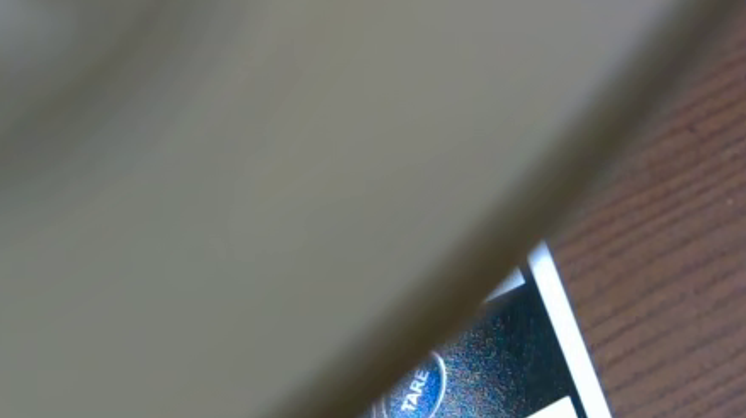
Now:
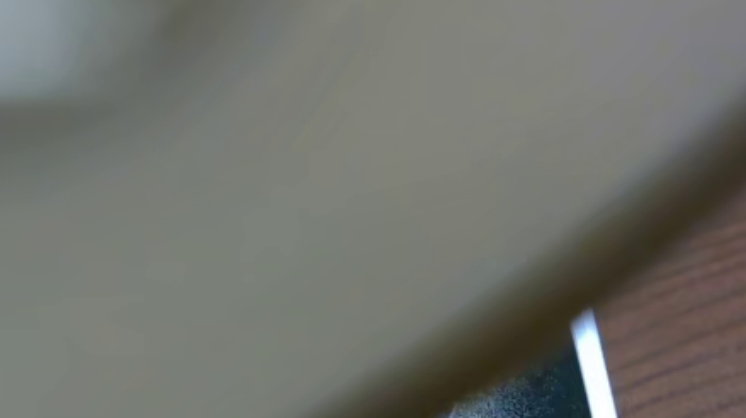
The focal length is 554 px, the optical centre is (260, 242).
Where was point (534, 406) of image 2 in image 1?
[517, 375]
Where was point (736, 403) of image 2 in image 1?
[703, 343]
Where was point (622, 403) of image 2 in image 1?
[598, 358]
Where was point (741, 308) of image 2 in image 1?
[694, 253]
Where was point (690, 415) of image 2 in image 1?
[663, 361]
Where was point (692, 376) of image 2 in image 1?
[659, 324]
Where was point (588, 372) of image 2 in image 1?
[563, 335]
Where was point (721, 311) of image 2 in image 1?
[677, 259]
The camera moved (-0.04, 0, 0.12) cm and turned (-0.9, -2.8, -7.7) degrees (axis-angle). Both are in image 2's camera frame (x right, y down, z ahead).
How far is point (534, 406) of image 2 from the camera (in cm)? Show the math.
Match in image 1: (517, 375)
Lens distortion: small
With the camera's turn undone = (517, 375) rotated by (0.9, 2.8, 7.7) degrees = (529, 405)
Disparity in x = 529 - 534 = -5 px, too small to triangulate
Depth by eye: about 9.7 cm
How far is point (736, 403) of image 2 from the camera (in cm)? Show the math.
Match in image 1: (703, 343)
Lens distortion: too large to triangulate
Depth by eye: about 11.6 cm
